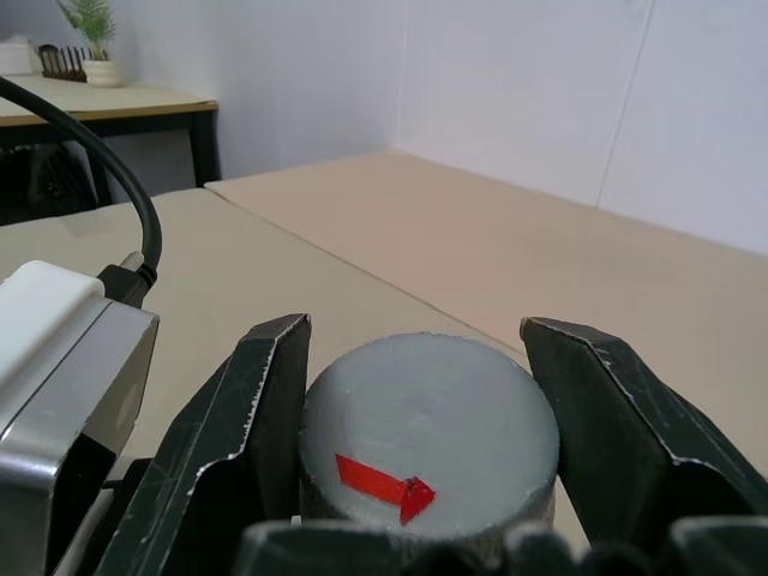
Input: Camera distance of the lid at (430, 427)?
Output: 77 mm.
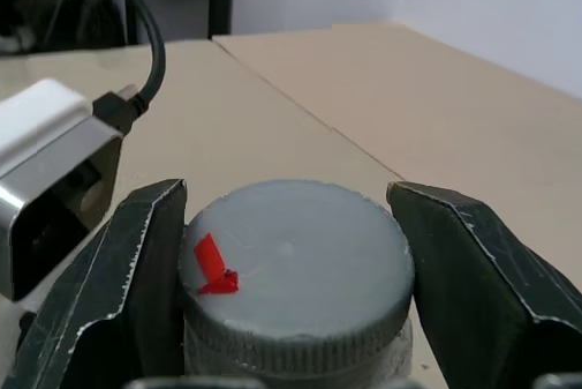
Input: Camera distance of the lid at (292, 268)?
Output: 81 mm.
